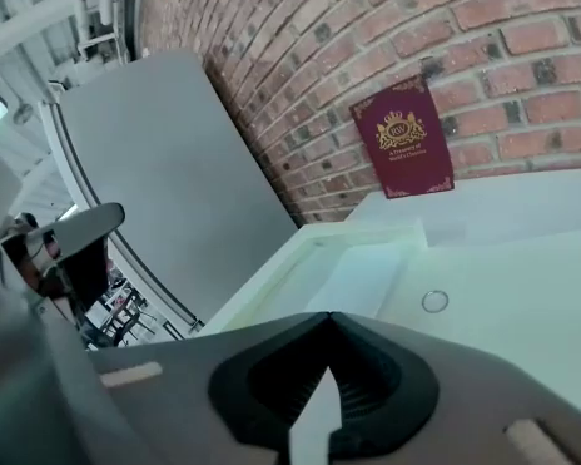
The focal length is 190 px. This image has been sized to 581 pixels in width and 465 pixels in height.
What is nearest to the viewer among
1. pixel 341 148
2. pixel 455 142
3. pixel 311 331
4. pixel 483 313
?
pixel 311 331

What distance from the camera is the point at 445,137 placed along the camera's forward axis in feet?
0.83

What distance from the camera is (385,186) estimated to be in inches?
14.74

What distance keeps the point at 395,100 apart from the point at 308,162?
13.80 inches

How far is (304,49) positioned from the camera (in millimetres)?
332

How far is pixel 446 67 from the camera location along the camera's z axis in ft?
0.58

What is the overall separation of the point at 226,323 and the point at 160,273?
0.39 m

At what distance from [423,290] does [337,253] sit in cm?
17.1

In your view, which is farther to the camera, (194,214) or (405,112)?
(194,214)

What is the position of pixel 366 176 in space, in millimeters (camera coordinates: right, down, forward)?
(196, -149, 454)

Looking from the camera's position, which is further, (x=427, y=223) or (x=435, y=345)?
(x=427, y=223)

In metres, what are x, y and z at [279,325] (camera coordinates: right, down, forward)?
(-0.006, 0.045, 0.089)

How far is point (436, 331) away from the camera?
133 millimetres

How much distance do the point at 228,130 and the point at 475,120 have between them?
69.3 centimetres

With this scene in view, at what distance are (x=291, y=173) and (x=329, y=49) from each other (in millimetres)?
428

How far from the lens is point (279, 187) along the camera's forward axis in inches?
31.28

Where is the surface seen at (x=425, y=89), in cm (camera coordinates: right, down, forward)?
(20.2, -22.8, 20.2)

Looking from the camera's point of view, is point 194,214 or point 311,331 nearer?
point 311,331

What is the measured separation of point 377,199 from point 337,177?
0.526ft

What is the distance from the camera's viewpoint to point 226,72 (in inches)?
22.20

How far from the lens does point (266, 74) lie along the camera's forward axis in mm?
457

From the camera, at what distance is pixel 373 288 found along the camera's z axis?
0.22m

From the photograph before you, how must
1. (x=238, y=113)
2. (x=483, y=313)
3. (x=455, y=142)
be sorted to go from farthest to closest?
(x=238, y=113), (x=455, y=142), (x=483, y=313)
